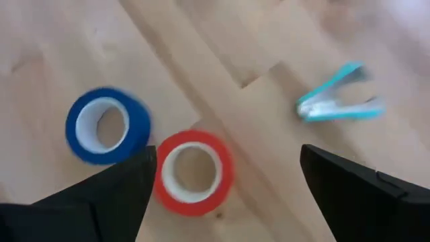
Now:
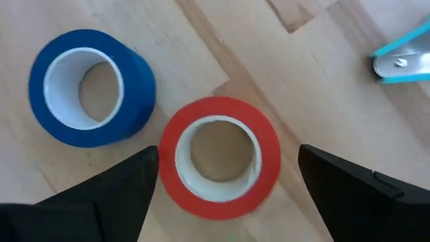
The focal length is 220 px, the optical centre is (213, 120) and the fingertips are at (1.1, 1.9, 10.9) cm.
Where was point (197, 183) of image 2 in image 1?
[177, 191]
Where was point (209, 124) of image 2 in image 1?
[186, 149]
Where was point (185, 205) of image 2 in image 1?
[168, 204]
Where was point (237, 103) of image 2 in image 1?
[206, 134]
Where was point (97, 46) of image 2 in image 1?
[112, 96]
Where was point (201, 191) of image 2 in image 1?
[179, 196]
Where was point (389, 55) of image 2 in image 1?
[309, 101]
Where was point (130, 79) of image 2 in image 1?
[133, 117]
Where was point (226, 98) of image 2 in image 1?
[199, 131]
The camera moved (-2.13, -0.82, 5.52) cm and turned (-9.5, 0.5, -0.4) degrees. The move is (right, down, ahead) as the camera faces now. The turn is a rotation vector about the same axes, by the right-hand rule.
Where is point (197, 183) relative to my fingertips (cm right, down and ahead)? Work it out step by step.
Same point in image 1: (177, 191)
Lens distortion: small
With the camera's turn undone = (177, 191) rotated by (9.5, -0.5, 0.4) degrees = (176, 152)
Disparity in y = 152 − 183 = -31 px
Pixels from centre = 152 − 120 = 32 px
Depth = (focal length × move down − pixels from centre × move ahead) ÷ disparity = (220 × (-0.82) − 32 × 5.52) ÷ (-31) = (-180.4 − 176.64) ÷ (-31) = -357.04 ÷ (-31) = 11.5 cm
Right of the camera = (x − centre x) × depth ÷ focal length = (197 − 213) × 11.5 ÷ 220 = -0.8 cm
Down from the camera = (y − centre y) × depth ÷ focal length = (183 − 120) × 11.5 ÷ 220 = 3.3 cm
From the fingertips = (right, down, depth) − fingertips = (-0.8, 3.3, 11.5) − (1.1, 1.9, 10.9) = (-1.9, 1.4, 0.6) cm
Is that point where the fingertips would close? maybe
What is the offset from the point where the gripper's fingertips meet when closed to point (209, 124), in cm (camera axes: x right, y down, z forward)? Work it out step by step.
Same point in image 1: (186, 149)
Lens distortion: small
With the camera's turn undone = (186, 149) rotated by (9.5, -0.5, 0.4) degrees = (184, 112)
Disparity in x = 184 − 209 = -25 px
Pixels from centre = 184 − 213 = -29 px
Depth = (focal length × move right − pixels from centre × move ahead) ÷ disparity = (220 × (-2.13) − (-29) × 5.52) ÷ (-25) = (-468.6 − (-160.08)) ÷ (-25) = -308.52 ÷ (-25) = 12.3 cm
Right of the camera = (x − centre x) × depth ÷ focal length = (209 − 213) × 12.3 ÷ 220 = -0.2 cm
Down from the camera = (y − centre y) × depth ÷ focal length = (124 − 120) × 12.3 ÷ 220 = 0.2 cm
From the fingertips = (right, down, depth) − fingertips = (-0.2, 0.2, 12.3) − (1.1, 1.9, 10.9) = (-1.3, -1.7, 1.4) cm
Is that point where the fingertips would close? no
